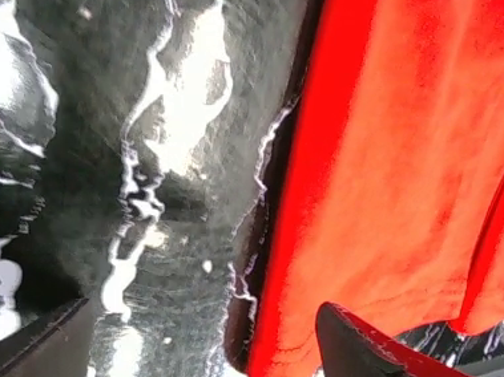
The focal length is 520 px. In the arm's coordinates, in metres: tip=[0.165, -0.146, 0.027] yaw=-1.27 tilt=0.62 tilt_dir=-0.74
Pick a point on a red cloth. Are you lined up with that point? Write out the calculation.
Red cloth: at (464, 122)
Going straight down, the gripper lands at: (167, 279)
Gap right in the image: about 0.127 m
Gap up in the image: about 0.032 m
Image right, in the arm's axes = (cos(yaw), sin(yaw)) = (cos(-1.27), sin(-1.27)) = (0.296, -0.955)
Image up, in the arm's axes = (-sin(yaw), cos(yaw)) = (0.955, 0.296)
Move = gap right * image right + gap up * image up = 0.127 * (0.296, -0.955) + 0.032 * (0.955, 0.296) = (0.068, -0.112) m
Target = tip + move = (0.165, -0.146) + (0.068, -0.112) = (0.233, -0.258) m
Length of the move = sqrt(0.068^2 + (-0.112)^2) = 0.131 m
Lined up (within 0.02 m)? 0.131 >= 0.02, so no
